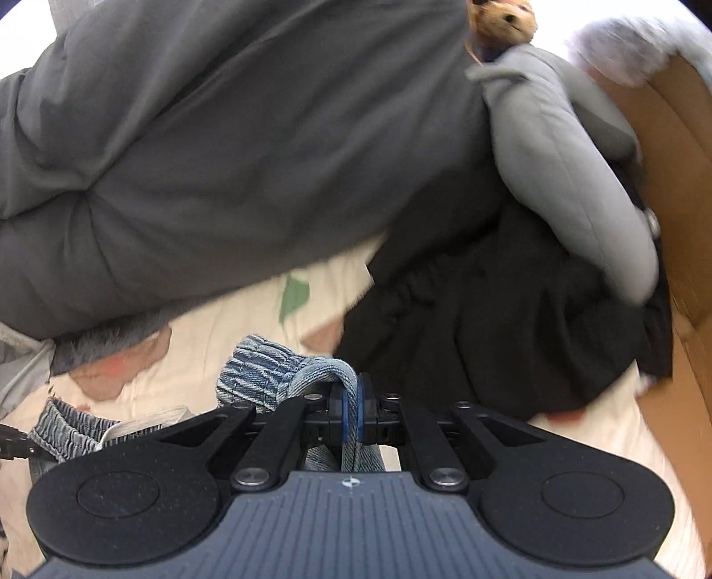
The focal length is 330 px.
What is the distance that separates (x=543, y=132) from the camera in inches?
7.23

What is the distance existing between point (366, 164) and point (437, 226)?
0.081 m

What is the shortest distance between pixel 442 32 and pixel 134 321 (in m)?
0.441

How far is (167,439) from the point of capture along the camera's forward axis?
0.063 metres

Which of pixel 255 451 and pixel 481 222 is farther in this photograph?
pixel 481 222

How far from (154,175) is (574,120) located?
1.152 feet

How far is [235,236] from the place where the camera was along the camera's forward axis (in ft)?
1.014

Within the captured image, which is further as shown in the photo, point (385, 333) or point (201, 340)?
point (201, 340)

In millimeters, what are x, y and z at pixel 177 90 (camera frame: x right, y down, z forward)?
(-144, -173, 203)

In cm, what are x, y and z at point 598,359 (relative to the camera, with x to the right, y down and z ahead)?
(16.5, 3.9, 17.5)

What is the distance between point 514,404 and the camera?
199 mm

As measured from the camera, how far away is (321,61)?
0.209m

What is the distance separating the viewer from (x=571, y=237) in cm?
19.5

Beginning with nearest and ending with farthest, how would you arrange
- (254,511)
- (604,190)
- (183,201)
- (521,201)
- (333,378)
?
(254,511), (333,378), (604,190), (521,201), (183,201)

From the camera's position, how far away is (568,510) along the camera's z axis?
0.038m

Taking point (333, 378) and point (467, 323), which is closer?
point (333, 378)

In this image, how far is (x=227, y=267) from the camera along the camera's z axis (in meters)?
0.336

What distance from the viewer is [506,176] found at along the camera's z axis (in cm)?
22.9

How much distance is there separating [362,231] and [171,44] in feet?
0.811

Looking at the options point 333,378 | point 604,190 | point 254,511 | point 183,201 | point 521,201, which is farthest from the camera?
point 183,201

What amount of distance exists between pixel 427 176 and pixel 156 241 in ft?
0.890

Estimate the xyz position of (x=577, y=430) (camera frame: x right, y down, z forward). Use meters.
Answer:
(0.175, 0.101, 0.199)

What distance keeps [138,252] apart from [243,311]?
0.138 meters
